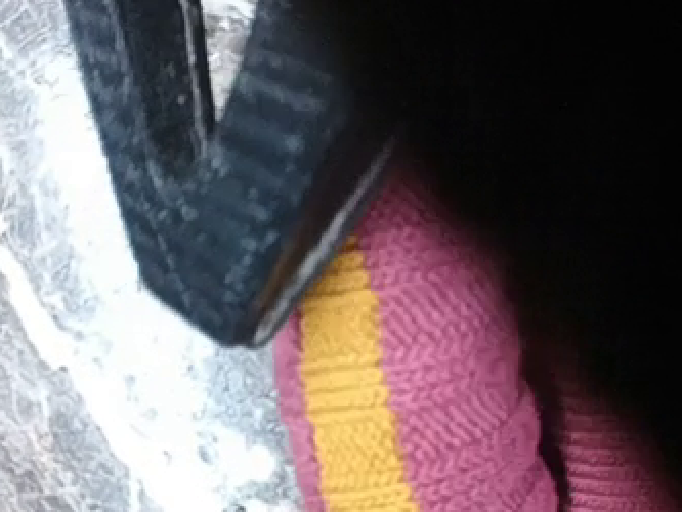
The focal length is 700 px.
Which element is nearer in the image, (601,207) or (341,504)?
(341,504)

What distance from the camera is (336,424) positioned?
0.066 meters

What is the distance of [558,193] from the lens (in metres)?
0.091

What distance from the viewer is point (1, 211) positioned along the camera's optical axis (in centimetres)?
11.6

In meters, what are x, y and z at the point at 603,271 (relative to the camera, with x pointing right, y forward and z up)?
(0.035, 0.090, -0.002)

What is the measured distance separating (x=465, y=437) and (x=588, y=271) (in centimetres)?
3.5

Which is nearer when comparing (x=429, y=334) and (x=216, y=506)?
(x=429, y=334)

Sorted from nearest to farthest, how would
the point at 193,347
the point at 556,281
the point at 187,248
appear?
the point at 187,248 → the point at 556,281 → the point at 193,347

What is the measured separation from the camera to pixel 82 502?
109 millimetres

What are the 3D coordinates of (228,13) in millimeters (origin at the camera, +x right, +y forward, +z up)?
(-19, 115, 42)

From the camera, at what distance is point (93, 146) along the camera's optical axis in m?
0.115

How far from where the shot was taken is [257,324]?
0.064m

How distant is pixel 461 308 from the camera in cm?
6.6

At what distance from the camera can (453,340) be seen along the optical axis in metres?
0.066

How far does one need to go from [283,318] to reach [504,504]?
3.0cm

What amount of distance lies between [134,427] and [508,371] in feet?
0.218

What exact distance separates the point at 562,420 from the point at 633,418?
0.036ft

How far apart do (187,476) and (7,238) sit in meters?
0.052

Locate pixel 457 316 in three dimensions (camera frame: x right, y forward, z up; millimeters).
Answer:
(11, 66, -6)

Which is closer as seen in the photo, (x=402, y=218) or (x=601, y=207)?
(x=402, y=218)

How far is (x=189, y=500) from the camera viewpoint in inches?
4.20

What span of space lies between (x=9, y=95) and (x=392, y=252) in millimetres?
90

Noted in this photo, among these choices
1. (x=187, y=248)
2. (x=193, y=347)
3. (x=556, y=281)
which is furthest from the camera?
(x=193, y=347)
